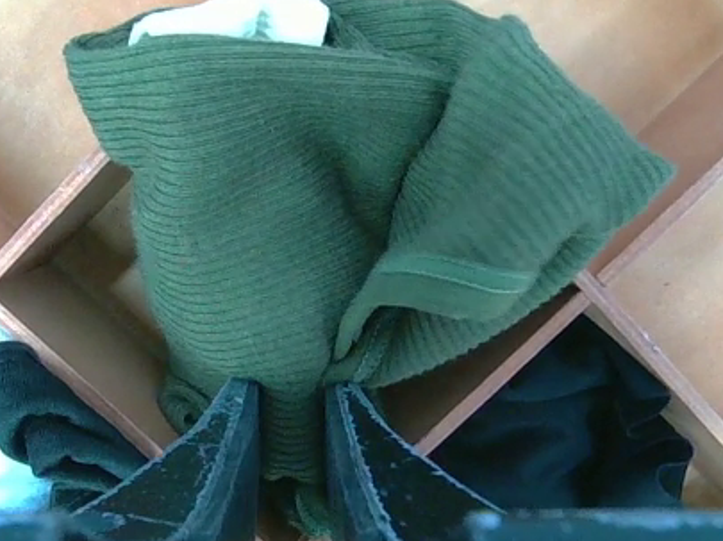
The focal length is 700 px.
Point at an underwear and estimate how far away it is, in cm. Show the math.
Position in the image: (306, 197)
Edge pixels: (148, 15), (475, 347)
Size in pixels = √((475 − 148)² + (347 − 15)²) = 466 px
Real size ≈ 7.7 cm
Depth = focal length × real size ÷ size in pixels = 700 × 7.7 ÷ 466 = 11.6 cm
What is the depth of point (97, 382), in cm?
13.6
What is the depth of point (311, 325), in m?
0.124
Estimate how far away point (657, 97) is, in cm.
17.5
